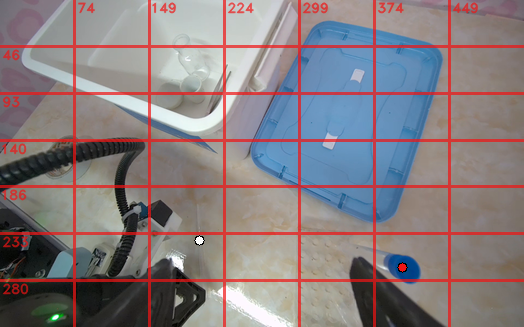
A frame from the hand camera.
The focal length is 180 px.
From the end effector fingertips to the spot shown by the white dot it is 252 millimeters.
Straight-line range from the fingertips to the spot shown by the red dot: 107 millimeters.
